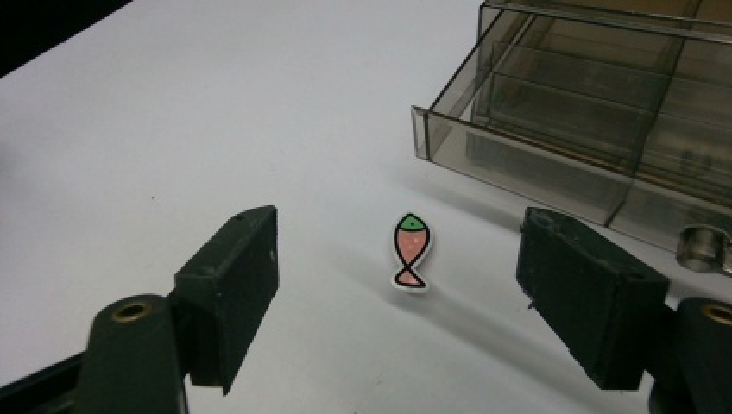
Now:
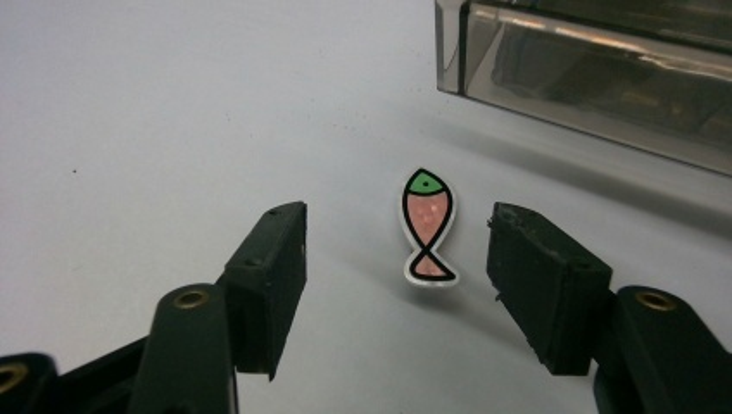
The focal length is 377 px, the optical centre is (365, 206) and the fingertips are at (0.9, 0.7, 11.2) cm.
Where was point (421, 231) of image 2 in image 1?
[405, 254]
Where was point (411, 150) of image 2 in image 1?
[404, 200]
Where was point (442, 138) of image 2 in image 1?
[427, 194]
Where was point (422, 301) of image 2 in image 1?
[401, 302]
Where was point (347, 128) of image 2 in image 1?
[359, 182]
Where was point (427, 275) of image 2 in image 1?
[406, 283]
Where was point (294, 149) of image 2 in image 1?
[318, 193]
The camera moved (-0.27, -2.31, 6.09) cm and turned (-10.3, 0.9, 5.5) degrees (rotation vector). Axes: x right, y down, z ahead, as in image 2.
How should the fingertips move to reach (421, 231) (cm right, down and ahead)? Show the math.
Match in image 1: (405, 254)
Lens distortion: small
With the camera's turn undone = (405, 254) rotated by (10.3, -0.9, -5.5) degrees = (400, 182)
Disparity in y = 182 - 231 = -49 px
Pixels from centre = 182 - 206 = -24 px
Depth = (focal length * move down - pixels from centre * move ahead) / disparity = (377 * (-2.31) - (-24) * 6.09) / (-49) = (-870.87 - (-146.16)) / (-49) = -724.71 / (-49) = 14.8 cm
Right of the camera = (x - centre x) * depth / focal length = (421 - 365) * 14.8 / 377 = 2.2 cm
Down from the camera = (y - centre y) * depth / focal length = (231 - 206) * 14.8 / 377 = 1.0 cm
Offset = (right, down, depth) - fingertips = (2.2, 1.0, 14.8) - (0.9, 0.7, 11.2) = (1.3, 0.3, 3.6) cm
Would the fingertips close on that exact spot? no
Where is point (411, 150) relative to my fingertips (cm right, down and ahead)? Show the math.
Match in image 1: (404, 200)
Lens distortion: small
With the camera's turn undone = (404, 200) rotated by (10.3, -0.9, -5.5) degrees = (395, 128)
Disparity in y = 128 - 150 = -22 px
Pixels from centre = 128 - 206 = -78 px
Depth = (focal length * move down - pixels from centre * move ahead) / disparity = (377 * (-2.31) - (-78) * 6.09) / (-22) = (-870.87 - (-475.02)) / (-22) = -395.85 / (-22) = 18.0 cm
Right of the camera = (x - centre x) * depth / focal length = (411 - 365) * 18.0 / 377 = 2.2 cm
Down from the camera = (y - centre y) * depth / focal length = (150 - 206) * 18.0 / 377 = -2.7 cm
Offset = (right, down, depth) - fingertips = (2.2, -2.7, 18.0) - (0.9, 0.7, 11.2) = (1.3, -3.4, 6.8) cm
Would the fingertips close on that exact spot? no
